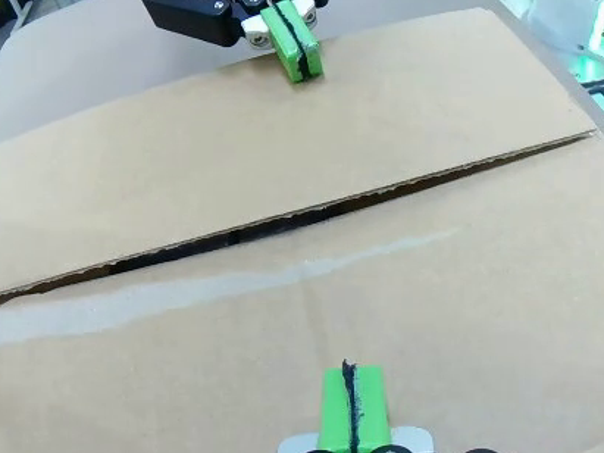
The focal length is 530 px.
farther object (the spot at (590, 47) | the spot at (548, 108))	spot at (590, 47)
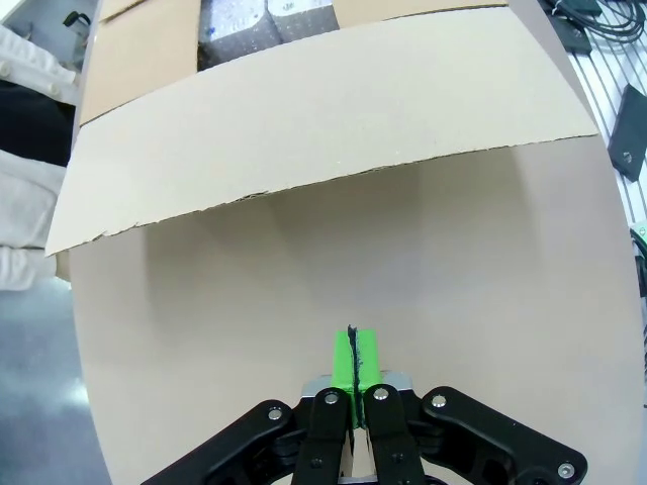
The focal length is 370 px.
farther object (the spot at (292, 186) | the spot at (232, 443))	spot at (292, 186)
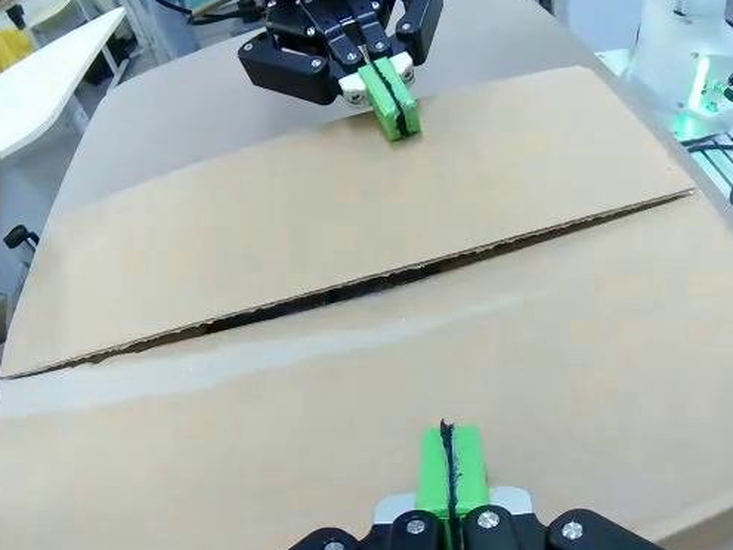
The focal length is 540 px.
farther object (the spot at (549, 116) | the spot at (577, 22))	spot at (577, 22)
